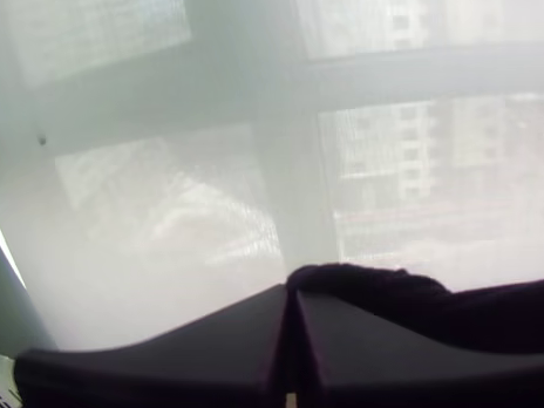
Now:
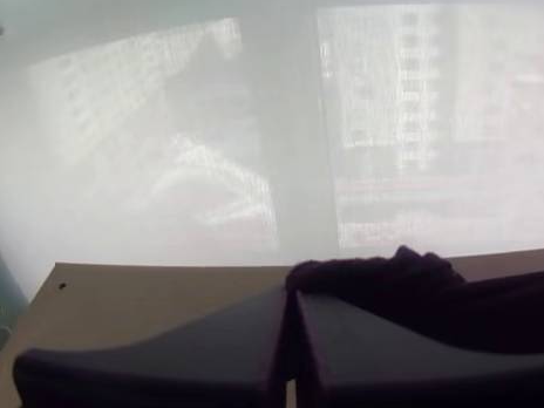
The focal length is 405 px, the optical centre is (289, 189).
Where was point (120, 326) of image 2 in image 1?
hidden
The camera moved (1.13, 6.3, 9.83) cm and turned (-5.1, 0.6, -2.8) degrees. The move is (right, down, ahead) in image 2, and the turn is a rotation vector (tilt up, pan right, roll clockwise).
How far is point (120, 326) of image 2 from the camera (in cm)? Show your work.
Match in image 1: hidden, so can't triangulate
Depth: about 23.8 cm
